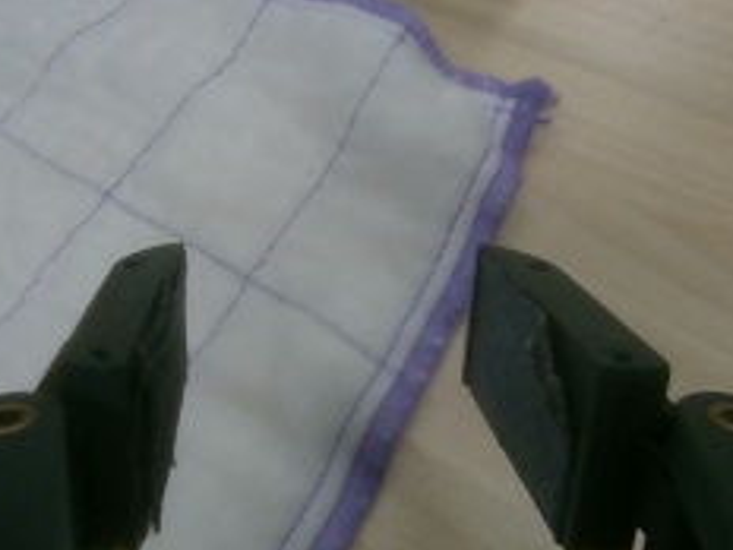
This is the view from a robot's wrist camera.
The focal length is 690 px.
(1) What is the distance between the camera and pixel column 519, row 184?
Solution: 175 mm
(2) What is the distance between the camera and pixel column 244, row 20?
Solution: 203 mm
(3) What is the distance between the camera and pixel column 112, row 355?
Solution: 69 mm
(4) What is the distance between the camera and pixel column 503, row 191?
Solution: 175 mm
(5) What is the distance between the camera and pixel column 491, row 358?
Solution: 98 mm
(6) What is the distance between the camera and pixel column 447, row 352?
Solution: 153 mm
